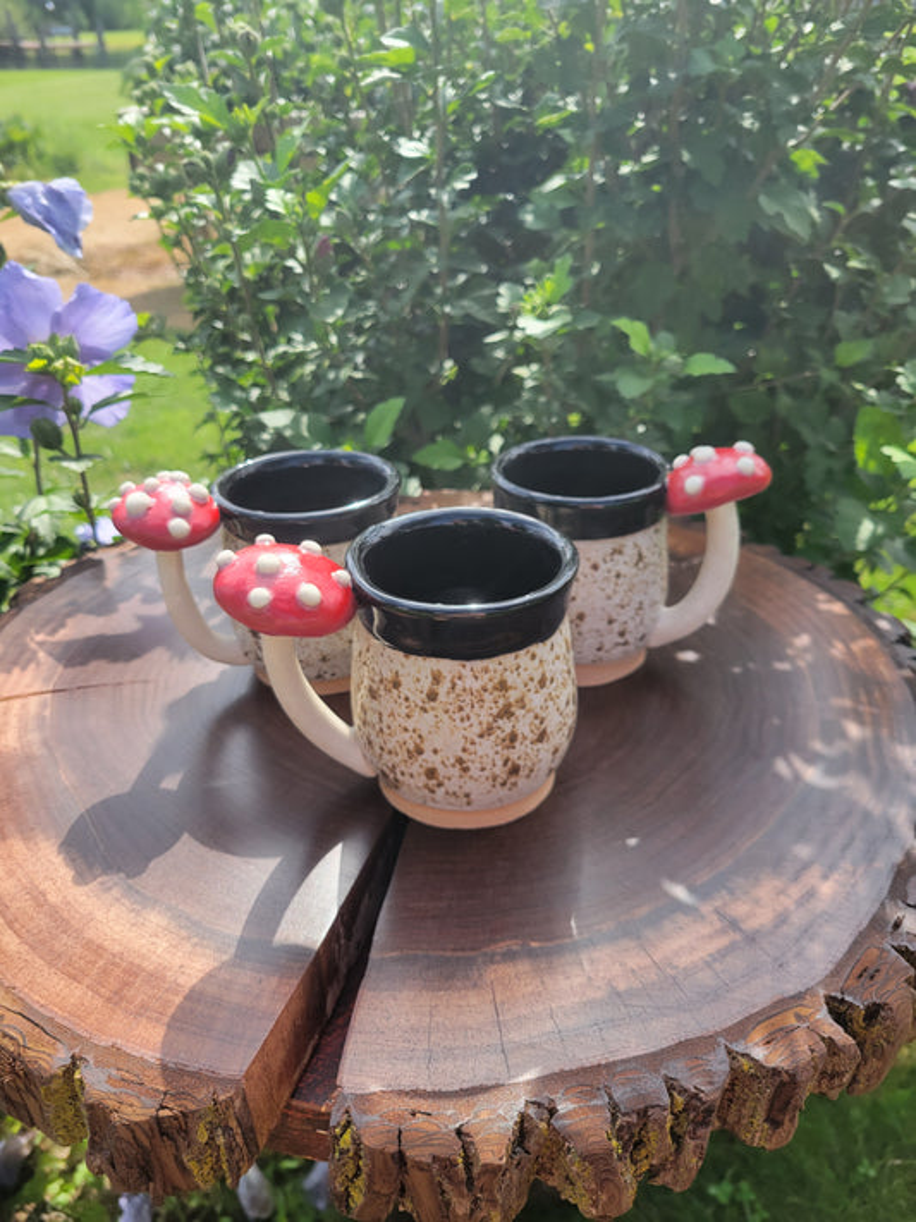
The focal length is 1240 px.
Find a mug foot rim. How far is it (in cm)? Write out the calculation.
Position in the image: (468, 815)
Edge pixels: (396, 808), (542, 801)
Size in pixels = sqrt((542 - 396)**2 + (808 - 801)**2) = 146 px
Actual size ~ 6.0 cm
Depth = focal length * actual size / size in pixels = 1240 * 6.0 / 146 = 51.0 cm
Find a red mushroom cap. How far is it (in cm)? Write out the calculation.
Position in the image: (284, 588)
Edge pixels: (217, 574), (354, 604)
Size in pixels = sqrt((354 - 217)**2 + (604 - 574)**2) = 140 px
Actual size ~ 5.1 cm
Depth = focal length * actual size / size in pixels = 1240 * 5.1 / 140 = 45.2 cm
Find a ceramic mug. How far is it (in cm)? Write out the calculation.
Position in the image: (432, 657)
Edge pixels: (253, 547), (566, 750)
Size in pixels = sqrt((566 - 253)**2 + (750 - 547)**2) = 373 px
Actual size ~ 14.4 cm
Depth = focal length * actual size / size in pixels = 1240 * 14.4 / 373 = 47.9 cm
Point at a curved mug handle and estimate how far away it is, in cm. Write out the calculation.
Position in the image: (719, 507)
Edge pixels: (677, 640), (729, 446)
Size in pixels = sqrt((729 - 677)**2 + (640 - 446)**2) = 201 px
Actual size ~ 9.1 cm
Depth = focal length * actual size / size in pixels = 1240 * 9.1 / 201 = 56.1 cm
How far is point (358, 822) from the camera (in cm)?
51.6
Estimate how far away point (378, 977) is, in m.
0.446
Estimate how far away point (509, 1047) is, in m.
0.420
